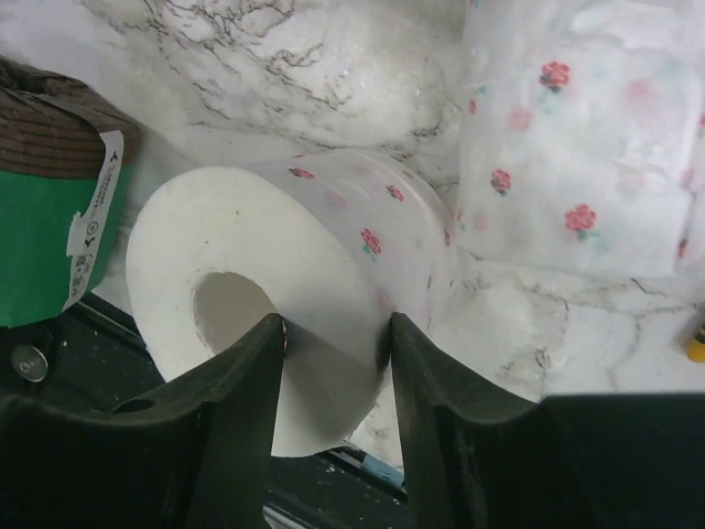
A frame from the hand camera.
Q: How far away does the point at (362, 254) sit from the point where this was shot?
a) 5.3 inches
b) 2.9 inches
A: a) 5.3 inches
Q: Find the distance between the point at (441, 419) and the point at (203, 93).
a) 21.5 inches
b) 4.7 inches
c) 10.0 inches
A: c) 10.0 inches
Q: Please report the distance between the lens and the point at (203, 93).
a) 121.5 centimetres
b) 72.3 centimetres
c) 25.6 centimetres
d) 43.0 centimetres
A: c) 25.6 centimetres
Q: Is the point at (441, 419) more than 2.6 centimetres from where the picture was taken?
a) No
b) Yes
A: b) Yes
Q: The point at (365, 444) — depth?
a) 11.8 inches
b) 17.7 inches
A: a) 11.8 inches
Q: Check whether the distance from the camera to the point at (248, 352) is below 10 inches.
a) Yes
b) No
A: a) Yes
